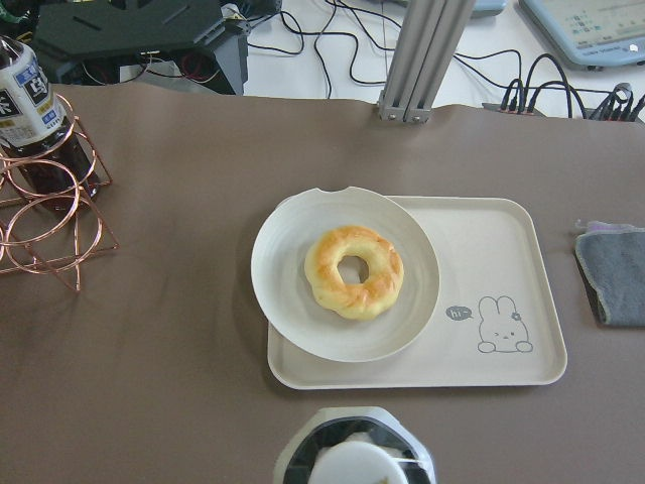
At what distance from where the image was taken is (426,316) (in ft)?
1.573

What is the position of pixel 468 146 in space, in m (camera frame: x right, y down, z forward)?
(0.190, -0.128, 0.614)

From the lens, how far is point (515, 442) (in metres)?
0.449

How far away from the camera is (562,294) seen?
0.527 m

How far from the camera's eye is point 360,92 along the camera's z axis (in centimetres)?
78.4

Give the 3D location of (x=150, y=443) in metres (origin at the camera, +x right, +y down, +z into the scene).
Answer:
(-0.155, 0.179, 0.422)

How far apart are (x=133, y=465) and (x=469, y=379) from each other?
324 mm

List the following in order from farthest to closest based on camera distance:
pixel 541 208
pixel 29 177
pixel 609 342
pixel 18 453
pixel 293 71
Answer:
pixel 293 71
pixel 541 208
pixel 609 342
pixel 29 177
pixel 18 453

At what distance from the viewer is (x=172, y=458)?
418 mm

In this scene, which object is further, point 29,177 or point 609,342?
point 609,342

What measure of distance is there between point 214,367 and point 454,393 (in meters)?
0.238

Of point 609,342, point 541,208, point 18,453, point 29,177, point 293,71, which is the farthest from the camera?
point 293,71

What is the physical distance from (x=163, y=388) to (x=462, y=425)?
28.8 cm

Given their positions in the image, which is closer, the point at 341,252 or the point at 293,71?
the point at 341,252

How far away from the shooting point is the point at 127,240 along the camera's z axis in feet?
1.678

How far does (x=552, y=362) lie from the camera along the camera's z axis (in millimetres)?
486

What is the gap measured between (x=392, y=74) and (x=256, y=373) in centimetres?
37.3

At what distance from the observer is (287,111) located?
24.23 inches

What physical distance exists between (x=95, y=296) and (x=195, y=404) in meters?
0.154

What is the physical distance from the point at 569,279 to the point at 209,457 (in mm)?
429

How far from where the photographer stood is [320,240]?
0.489 meters

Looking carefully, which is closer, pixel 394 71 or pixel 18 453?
pixel 18 453

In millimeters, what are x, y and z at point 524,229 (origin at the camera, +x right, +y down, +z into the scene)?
(240, -18, 559)
